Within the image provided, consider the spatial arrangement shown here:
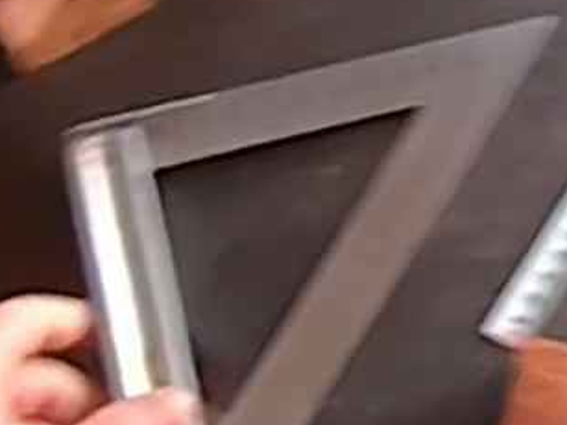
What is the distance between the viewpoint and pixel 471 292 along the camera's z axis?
486 mm

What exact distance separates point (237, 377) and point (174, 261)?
0.168 ft

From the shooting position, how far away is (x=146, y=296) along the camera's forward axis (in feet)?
1.634

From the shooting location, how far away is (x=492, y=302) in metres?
0.484

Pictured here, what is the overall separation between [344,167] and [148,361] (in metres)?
0.106

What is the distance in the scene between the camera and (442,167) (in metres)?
0.507

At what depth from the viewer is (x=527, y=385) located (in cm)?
43.6

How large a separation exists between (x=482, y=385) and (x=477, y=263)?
0.155 feet

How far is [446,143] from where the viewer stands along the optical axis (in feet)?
1.675

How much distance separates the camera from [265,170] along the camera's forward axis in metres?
0.519

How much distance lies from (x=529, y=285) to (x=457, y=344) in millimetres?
35

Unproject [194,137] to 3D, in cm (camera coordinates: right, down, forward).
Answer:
(-3.4, -2.9, 51.9)

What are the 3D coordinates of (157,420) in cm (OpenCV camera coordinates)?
(-4.2, 7.1, 45.8)

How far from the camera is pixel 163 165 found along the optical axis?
0.517 metres

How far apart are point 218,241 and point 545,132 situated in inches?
5.25

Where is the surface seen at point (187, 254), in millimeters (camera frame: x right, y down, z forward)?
(-36, 16, 511)

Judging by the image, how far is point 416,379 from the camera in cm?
47.8

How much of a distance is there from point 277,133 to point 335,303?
0.073 m
